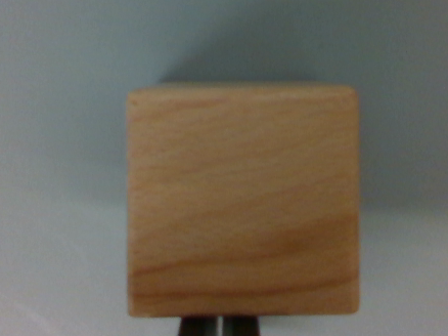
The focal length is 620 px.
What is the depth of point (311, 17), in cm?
15.8
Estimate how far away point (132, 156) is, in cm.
11.5
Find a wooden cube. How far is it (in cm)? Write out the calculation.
Position in the image: (243, 179)
Endpoints: (128, 199), (358, 199)
Apparent size = 358 - 128 = 230 px
Real size ≈ 4.2 cm
Depth = focal length * real size / apparent size = 620 * 4.2 / 230 = 11.3 cm
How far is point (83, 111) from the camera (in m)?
0.16
